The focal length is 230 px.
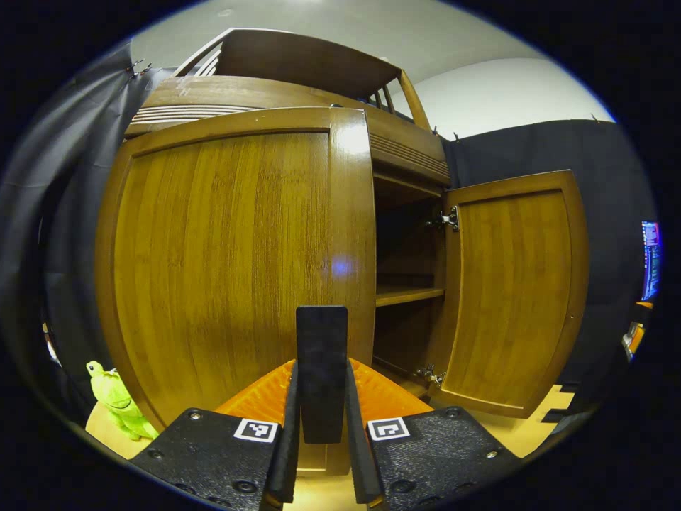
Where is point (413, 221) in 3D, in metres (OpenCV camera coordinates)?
(0.174, -0.090, 0.511)

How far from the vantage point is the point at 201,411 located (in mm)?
52

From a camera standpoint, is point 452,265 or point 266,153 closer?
point 266,153

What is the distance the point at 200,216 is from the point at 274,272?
0.073 metres

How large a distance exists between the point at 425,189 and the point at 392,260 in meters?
0.245

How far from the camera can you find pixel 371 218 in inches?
6.41

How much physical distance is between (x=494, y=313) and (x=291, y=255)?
37.3cm

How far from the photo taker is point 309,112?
160mm

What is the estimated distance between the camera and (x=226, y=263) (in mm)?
142

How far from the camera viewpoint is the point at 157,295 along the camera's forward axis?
0.127 m

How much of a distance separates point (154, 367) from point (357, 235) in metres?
0.213

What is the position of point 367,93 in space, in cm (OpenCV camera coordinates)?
(11.3, -65.7, 61.2)

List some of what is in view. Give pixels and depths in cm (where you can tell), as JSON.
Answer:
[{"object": "long black handle", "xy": [322, 369], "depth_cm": 10.8}, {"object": "small bright-green plush toy", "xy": [116, 401]}]

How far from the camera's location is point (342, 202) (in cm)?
16.1

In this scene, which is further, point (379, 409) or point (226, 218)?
point (226, 218)

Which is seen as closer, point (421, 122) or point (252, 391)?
point (252, 391)

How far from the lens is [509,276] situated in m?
0.306

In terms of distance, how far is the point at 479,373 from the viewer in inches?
12.69
